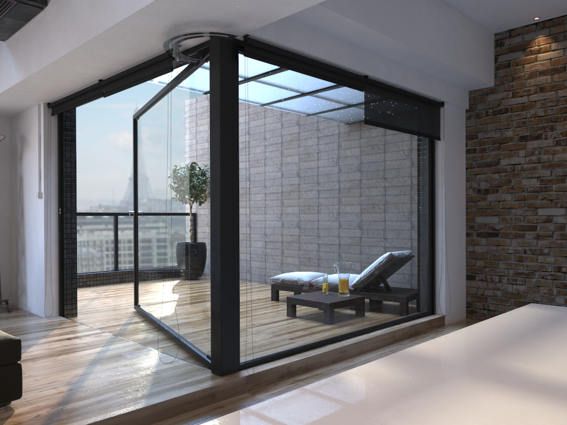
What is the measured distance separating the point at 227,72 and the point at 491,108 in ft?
10.0

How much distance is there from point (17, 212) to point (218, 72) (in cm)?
343

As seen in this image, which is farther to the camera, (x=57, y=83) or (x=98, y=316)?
(x=98, y=316)

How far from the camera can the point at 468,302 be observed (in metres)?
5.04

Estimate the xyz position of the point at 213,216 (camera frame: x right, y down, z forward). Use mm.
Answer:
(-425, -24, 2976)

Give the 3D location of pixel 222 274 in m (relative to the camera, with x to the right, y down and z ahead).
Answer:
(-0.36, 0.32, 2.94)

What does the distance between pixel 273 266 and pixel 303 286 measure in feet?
1.11

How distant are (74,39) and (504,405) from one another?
11.0 feet

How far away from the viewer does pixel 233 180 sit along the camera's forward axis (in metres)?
3.00

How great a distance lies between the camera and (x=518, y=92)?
4675mm

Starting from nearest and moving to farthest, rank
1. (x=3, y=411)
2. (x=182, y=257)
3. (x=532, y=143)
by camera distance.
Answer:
(x=3, y=411)
(x=182, y=257)
(x=532, y=143)

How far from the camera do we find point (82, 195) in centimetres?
4031

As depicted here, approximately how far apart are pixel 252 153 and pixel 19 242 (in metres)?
3.37

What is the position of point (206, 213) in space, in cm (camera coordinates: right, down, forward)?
(-50, -4, 321)

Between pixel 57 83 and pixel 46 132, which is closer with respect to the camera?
pixel 57 83

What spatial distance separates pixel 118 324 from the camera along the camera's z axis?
4536 millimetres

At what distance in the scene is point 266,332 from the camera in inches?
128

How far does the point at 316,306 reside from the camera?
11.8ft

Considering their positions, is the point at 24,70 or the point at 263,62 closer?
the point at 263,62

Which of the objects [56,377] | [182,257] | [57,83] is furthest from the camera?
[57,83]

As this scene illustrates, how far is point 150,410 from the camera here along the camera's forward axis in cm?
250

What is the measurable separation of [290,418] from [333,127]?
3.30 meters

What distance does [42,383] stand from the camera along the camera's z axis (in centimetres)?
283
